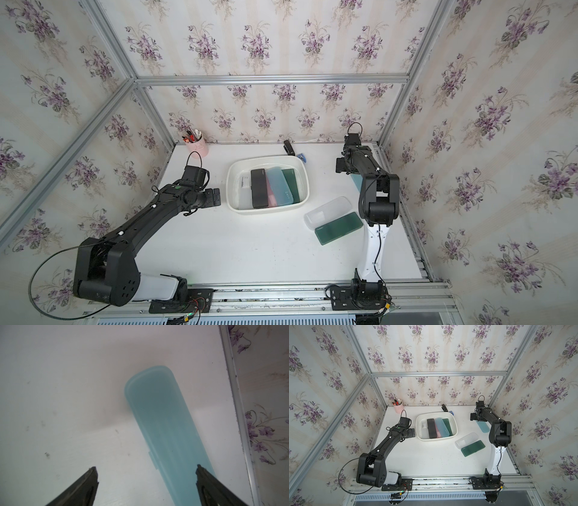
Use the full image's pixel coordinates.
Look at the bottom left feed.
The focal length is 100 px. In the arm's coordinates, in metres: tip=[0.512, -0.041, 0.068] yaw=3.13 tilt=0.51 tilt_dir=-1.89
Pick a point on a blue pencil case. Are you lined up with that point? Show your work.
Blue pencil case: at (164, 427)
Going straight down, the gripper lands at: (141, 452)
Error right in the picture ≈ 0.036 m
Error up in the picture ≈ 0.035 m
Picture right, in the arm's axes = (cos(yaw), sin(yaw)) = (cos(3.13), sin(3.13)) = (-1.000, 0.012)
Picture up, in the arm's axes = (-sin(yaw), cos(yaw)) = (-0.012, -1.000)
Move = error right × picture right + error up × picture up = 0.036 × (-1.000, 0.012) + 0.035 × (-0.012, -1.000) = (-0.036, -0.035) m
Goal = tip + move = (0.512, -0.041) + (-0.036, -0.035) = (0.476, -0.076) m
Distance to move = √((-0.036)² + (-0.035)²) = 0.050 m
Lined up (within 0.02 m)? 0.050 ≥ 0.02, so no
